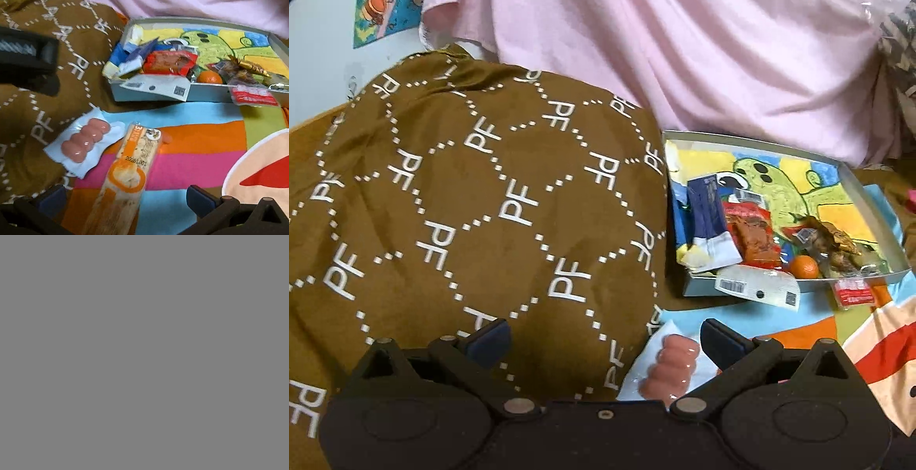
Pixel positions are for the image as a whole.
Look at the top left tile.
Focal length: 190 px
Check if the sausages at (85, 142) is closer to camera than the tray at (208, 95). Yep.
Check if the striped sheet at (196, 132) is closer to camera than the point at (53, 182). Nope.
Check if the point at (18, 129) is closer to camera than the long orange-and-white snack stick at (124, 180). Nope.
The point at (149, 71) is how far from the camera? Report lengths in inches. 9.1
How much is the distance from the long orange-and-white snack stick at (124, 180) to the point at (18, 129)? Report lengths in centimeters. 13.5
